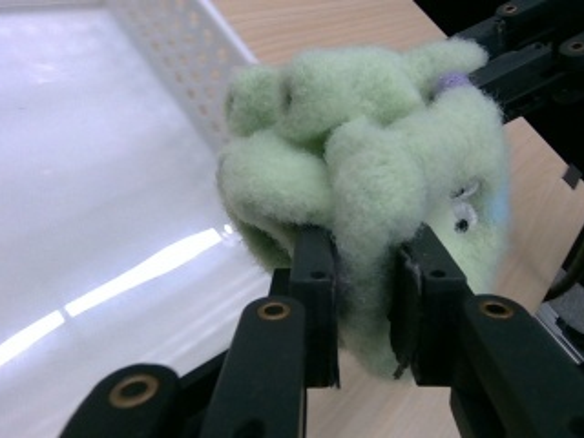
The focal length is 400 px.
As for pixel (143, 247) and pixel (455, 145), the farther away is pixel (143, 247).
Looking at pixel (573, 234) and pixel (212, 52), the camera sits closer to pixel (212, 52).
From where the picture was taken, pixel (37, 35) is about 11 in away.
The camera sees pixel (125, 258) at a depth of 9 in.
